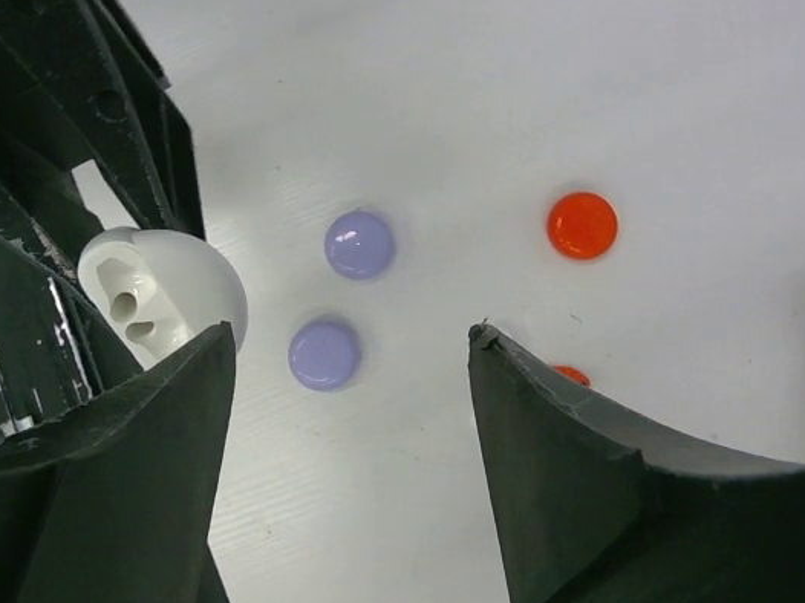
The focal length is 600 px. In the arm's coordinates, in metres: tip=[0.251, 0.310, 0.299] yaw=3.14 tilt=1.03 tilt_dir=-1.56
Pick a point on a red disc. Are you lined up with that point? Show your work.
Red disc: pixel (582, 224)
Spot straight below the gripper: (364, 346)
Error right in the image ≈ 0.155 m
Error up in the image ≈ 0.085 m
Image right, in the arm's axes = (cos(yaw), sin(yaw)) = (cos(3.14), sin(3.14)) = (-1.000, 0.002)
Image up, in the arm's axes = (-sin(yaw), cos(yaw)) = (-0.002, -1.000)
Move = error right × image right + error up × image up = 0.155 × (-1.000, 0.002) + 0.085 × (-0.002, -1.000) = (-0.155, -0.085) m
Goal = tip + move = (0.251, 0.310) + (-0.155, -0.085) = (0.096, 0.225) m
Length of the move = √((-0.155)² + (-0.085)²) = 0.177 m
Lined up (within 0.02 m)? 0.177 ≥ 0.02, so no
